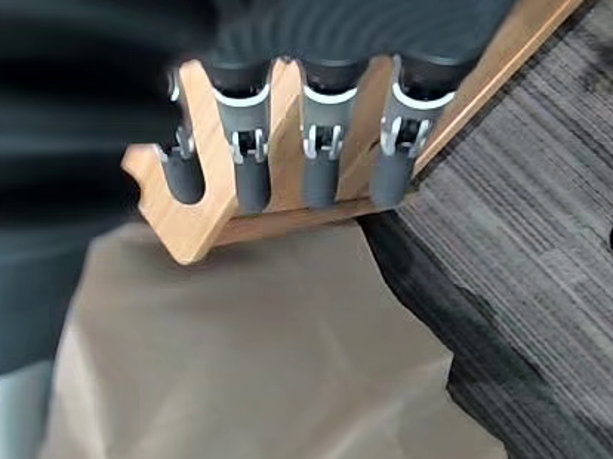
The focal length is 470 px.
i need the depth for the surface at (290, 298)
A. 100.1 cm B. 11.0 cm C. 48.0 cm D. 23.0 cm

C.

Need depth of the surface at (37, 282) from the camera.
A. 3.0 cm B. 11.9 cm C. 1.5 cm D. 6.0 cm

D.

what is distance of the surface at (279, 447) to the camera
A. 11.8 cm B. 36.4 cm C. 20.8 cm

B.

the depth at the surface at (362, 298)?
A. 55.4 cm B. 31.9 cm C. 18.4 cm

A.

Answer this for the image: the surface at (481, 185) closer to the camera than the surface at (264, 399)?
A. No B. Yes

A.

